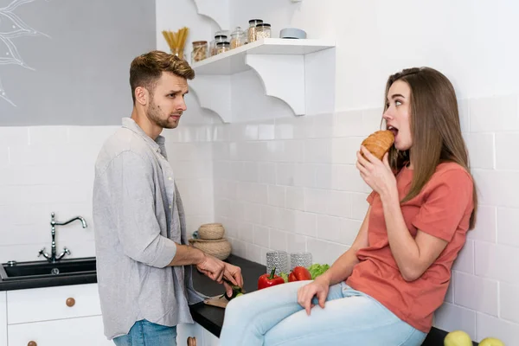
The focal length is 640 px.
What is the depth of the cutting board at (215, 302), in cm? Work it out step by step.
Edges: (203, 300), (226, 305)
Actual size ≈ 8.8 cm
Size in pixels = √((226 - 203)² + (305 - 300)²) = 24 px
Depth = focal length × actual size / size in pixels = 640 × 8.8 / 24 = 234.7 cm
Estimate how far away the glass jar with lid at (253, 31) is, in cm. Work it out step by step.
Edges: (256, 19), (252, 42)
Actual size ≈ 10.0 cm
Size in pixels = √((256 - 252)² + (42 - 19)²) = 23 px
Depth = focal length × actual size / size in pixels = 640 × 10.0 / 23 = 278.3 cm
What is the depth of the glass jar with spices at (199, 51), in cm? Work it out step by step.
Edges: (199, 40), (199, 61)
Actual size ≈ 10.3 cm
Size in pixels = 61 - 40 = 21 px
Depth = focal length × actual size / size in pixels = 640 × 10.3 / 21 = 313.9 cm
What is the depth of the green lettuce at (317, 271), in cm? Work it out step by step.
Edges: (311, 277), (329, 265)
Actual size ≈ 8.4 cm
Size in pixels = √((329 - 311)² + (277 - 265)²) = 22 px
Depth = focal length × actual size / size in pixels = 640 × 8.4 / 22 = 244.4 cm
